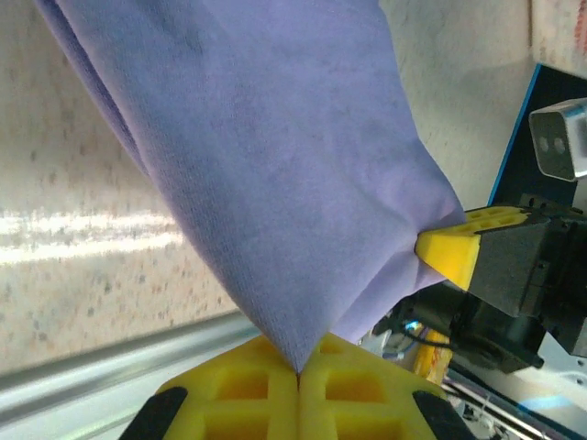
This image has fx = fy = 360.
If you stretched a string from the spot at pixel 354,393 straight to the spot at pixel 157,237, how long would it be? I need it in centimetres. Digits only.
13.8
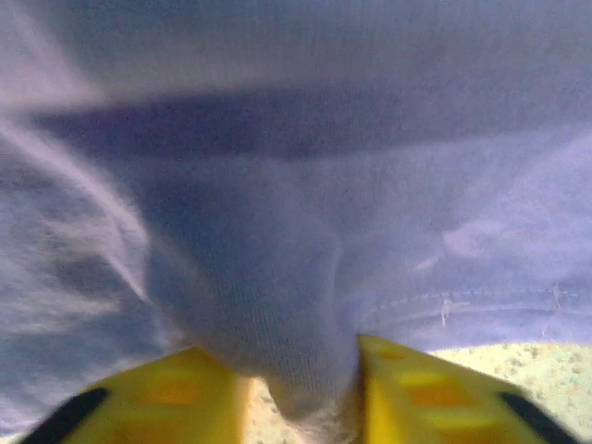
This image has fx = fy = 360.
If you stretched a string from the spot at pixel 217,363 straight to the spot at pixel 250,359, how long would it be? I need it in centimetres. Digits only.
0.7
